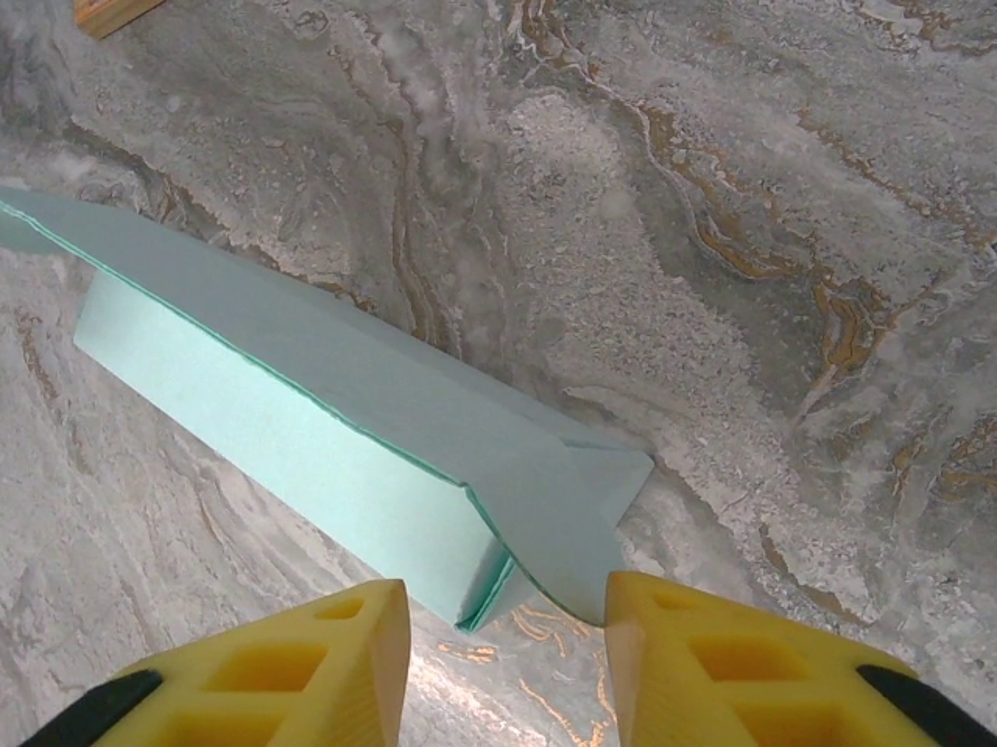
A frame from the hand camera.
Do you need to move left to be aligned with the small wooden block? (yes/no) Yes
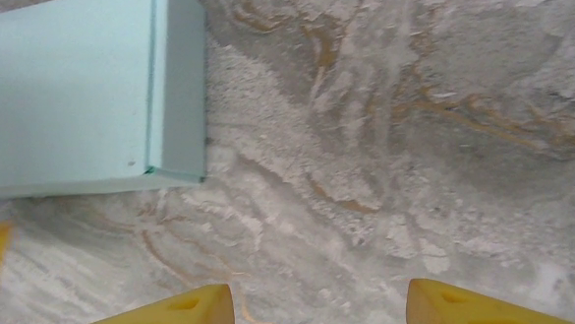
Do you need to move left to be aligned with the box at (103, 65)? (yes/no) Yes
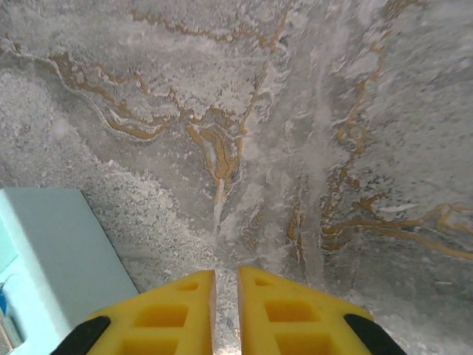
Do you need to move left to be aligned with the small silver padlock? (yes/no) Yes
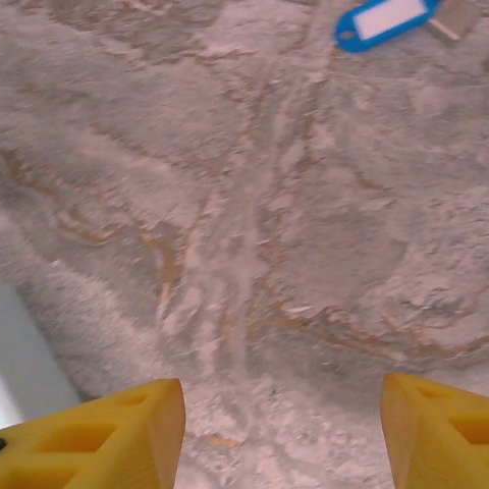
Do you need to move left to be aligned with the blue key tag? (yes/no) No
